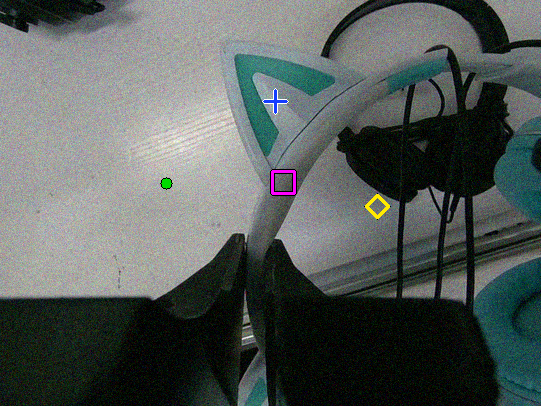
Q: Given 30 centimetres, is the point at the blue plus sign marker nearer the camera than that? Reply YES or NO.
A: YES
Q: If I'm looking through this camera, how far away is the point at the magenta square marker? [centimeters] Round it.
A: 13
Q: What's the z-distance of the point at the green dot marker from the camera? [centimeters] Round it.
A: 33
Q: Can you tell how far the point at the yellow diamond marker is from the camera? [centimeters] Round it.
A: 32
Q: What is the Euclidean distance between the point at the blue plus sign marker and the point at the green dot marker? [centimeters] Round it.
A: 23
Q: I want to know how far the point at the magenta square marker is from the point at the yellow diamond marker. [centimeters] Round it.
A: 21
